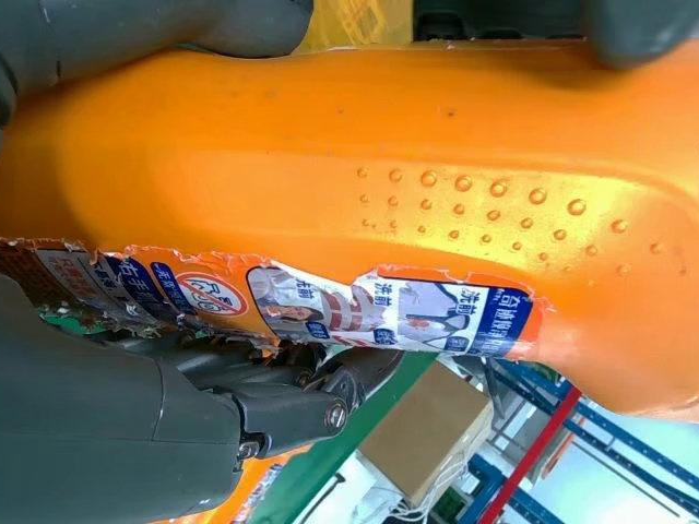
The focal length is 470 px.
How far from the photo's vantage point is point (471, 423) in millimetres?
789

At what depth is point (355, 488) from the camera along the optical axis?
0.816 meters

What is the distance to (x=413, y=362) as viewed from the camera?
76.4 centimetres

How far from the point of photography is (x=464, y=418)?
0.794 metres

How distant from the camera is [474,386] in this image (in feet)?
2.670

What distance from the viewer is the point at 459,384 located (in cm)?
81.7

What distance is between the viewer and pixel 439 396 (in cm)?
81.3

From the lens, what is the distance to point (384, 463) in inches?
30.79

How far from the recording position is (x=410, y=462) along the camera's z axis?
0.777 meters
